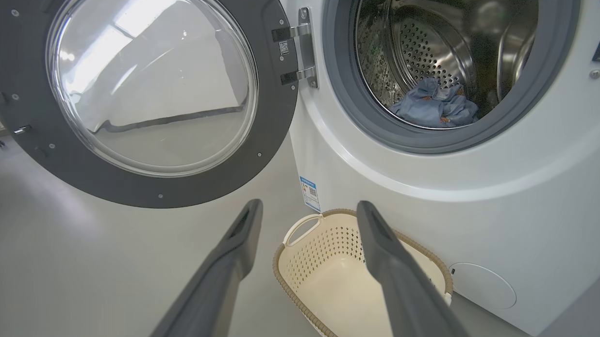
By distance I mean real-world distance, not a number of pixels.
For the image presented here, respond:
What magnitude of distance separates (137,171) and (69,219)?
77.0 centimetres

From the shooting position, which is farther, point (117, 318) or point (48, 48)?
point (117, 318)

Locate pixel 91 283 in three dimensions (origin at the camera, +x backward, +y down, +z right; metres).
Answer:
(-0.602, 0.300, -0.544)

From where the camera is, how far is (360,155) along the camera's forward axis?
0.463m

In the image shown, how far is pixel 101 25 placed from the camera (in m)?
0.289

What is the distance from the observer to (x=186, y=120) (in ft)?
1.265

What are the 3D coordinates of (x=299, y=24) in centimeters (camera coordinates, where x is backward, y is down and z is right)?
(-40.7, -24.8, 0.0)

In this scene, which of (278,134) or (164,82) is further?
(278,134)

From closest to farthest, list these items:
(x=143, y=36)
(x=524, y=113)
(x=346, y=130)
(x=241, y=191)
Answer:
(x=524, y=113), (x=143, y=36), (x=346, y=130), (x=241, y=191)

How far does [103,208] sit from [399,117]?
1053mm

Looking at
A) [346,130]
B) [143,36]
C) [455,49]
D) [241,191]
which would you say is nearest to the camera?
[143,36]

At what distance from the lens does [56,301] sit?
570 mm

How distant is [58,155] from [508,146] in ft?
1.965

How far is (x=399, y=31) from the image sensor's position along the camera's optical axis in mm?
569

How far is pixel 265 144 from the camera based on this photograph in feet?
1.518

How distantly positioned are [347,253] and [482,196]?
0.311m

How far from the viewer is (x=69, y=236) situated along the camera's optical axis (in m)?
0.768

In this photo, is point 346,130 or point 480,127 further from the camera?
point 346,130

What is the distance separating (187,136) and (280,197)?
435 millimetres

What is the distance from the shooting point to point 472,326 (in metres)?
0.393

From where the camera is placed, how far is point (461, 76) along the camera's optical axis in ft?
1.809

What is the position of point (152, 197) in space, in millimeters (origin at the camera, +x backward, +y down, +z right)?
(-416, 50, -259)

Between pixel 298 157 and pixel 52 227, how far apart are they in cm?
94.4
